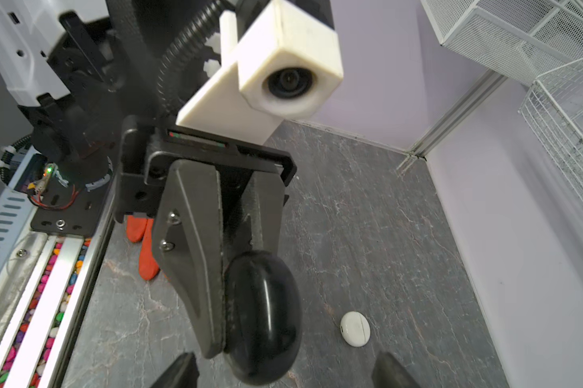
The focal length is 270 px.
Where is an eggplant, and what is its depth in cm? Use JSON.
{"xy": [261, 315], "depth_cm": 9.9}
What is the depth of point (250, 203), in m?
0.15
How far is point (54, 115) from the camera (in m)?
0.28
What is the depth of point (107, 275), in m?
0.36
